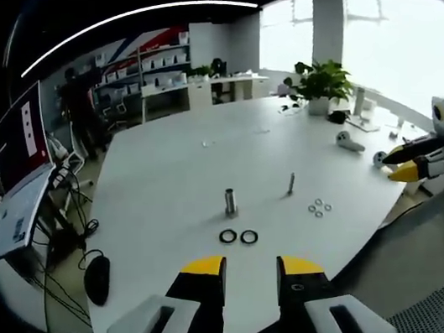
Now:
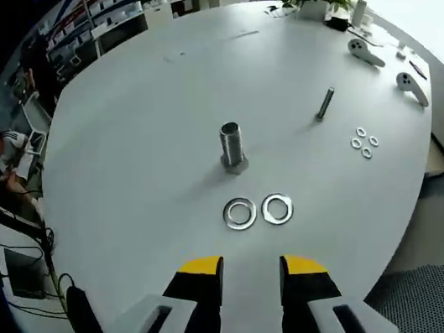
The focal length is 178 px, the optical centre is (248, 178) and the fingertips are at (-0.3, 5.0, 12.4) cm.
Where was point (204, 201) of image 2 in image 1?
[206, 230]
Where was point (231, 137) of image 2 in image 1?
[229, 196]
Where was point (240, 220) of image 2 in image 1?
[228, 240]
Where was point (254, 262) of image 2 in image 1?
[235, 264]
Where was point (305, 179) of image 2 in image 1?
[270, 225]
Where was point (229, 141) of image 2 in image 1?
[229, 198]
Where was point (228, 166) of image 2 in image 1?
[228, 213]
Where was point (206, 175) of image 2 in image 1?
[212, 217]
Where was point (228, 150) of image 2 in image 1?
[228, 204]
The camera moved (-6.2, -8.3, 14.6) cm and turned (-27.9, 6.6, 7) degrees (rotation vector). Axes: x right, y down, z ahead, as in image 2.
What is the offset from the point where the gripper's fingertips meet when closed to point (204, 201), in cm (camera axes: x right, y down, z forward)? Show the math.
Match in image 1: (206, 230)
Lens distortion: small
Without the rotation = (206, 230) rotated by (27.9, -6.6, -7) degrees = (186, 148)
Shift in y = 148 - 201 = -53 px
Pixels from centre = 148 - 178 = -30 px
Depth = (focal length * move down - pixels from centre * move ahead) / shift = (178 * (-8.3) - (-30) * 14.6) / (-53) = (-1477.4 - (-438)) / (-53) = -1039.4 / (-53) = 19.6 cm
Right of the camera: about -5.0 cm
Down from the camera: about 2.6 cm
Offset = (right, down, depth) - fingertips = (-5.0, 2.6, 19.6) - (-0.3, 5.0, 12.4) = (-4.7, -2.4, 7.2) cm
Between the fingers? no
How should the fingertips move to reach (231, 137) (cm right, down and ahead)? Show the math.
Match in image 1: (229, 196)
Lens distortion: small
Without the rotation = (229, 196) rotated by (27.9, -6.6, -7) degrees = (202, 109)
Shift in x = 202 - 231 = -29 px
Pixels from centre = 202 - 248 = -46 px
Depth = (focal length * move right - pixels from centre * move ahead) / shift = (178 * (-6.2) - (-46) * 14.6) / (-29) = (-1103.6 - (-671.6)) / (-29) = -432 / (-29) = 14.9 cm
Right of the camera = (x - centre x) * depth / focal length = (231 - 248) * 14.9 / 178 = -1.4 cm
Down from the camera = (y - centre y) * depth / focal length = (137 - 178) * 14.9 / 178 = -3.4 cm
Offset = (right, down, depth) - fingertips = (-1.4, -3.4, 14.9) - (-0.3, 5.0, 12.4) = (-1.1, -8.4, 2.5) cm
Between the fingers? no
